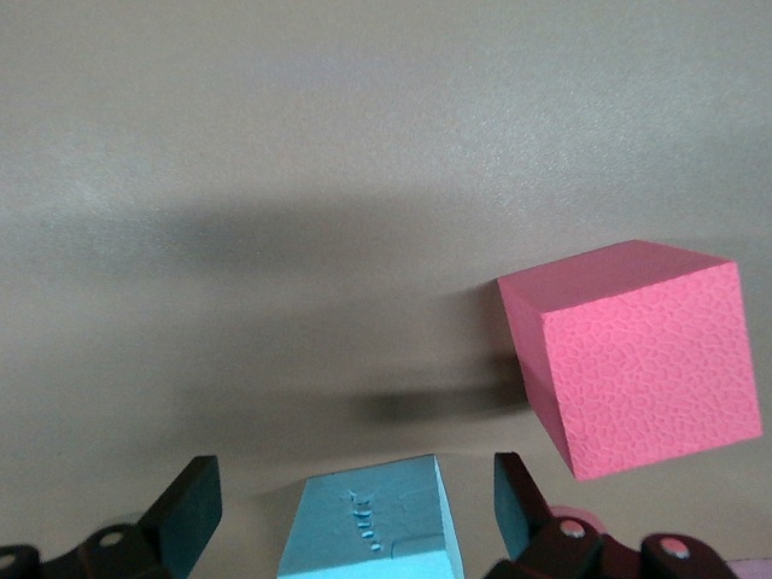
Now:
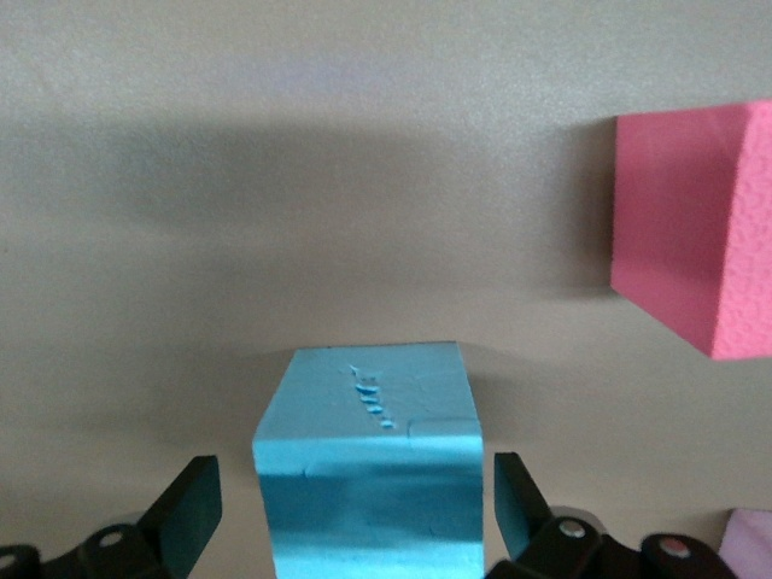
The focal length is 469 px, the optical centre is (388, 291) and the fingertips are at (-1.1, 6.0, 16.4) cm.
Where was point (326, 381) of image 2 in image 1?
[330, 510]
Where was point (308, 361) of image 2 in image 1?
[316, 490]
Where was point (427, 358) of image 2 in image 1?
[410, 476]
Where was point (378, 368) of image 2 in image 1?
[371, 491]
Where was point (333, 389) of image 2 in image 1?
[335, 517]
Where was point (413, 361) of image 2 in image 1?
[398, 480]
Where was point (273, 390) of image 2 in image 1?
[290, 525]
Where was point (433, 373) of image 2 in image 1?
[413, 491]
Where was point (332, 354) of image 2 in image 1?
[335, 480]
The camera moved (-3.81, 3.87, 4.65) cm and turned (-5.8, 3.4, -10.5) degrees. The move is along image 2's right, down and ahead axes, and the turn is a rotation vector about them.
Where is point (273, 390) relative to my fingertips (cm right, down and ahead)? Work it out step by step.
Match in image 1: (290, 525)
Lens distortion: small
Without the rotation = (290, 525) rotated by (5.8, -3.4, 10.5) degrees = (229, 449)
Parallax in y = 449 − 390 = 59 px
Pixels from centre = 449 − 291 = 158 px
Depth = (focal length × move down − pixels from centre × move ahead) ÷ parallax = (469 × 3.87 − 158 × 4.65) ÷ 59 = (1815.03 − 734.7) ÷ 59 = 1080.33 ÷ 59 = 18.3 cm
Right of the camera = (x − centre x) × depth ÷ focal length = (273 − 388) × 18.3 ÷ 469 = -4.5 cm
Down from the camera = (y − centre y) × depth ÷ focal length = (390 − 291) × 18.3 ÷ 469 = 3.9 cm
From the fingertips = (right, down, depth) − fingertips = (-4.5, 3.9, 18.3) − (-1.1, 6.0, 16.4) = (-3.4, -2.1, 1.9) cm
Between the fingers? no
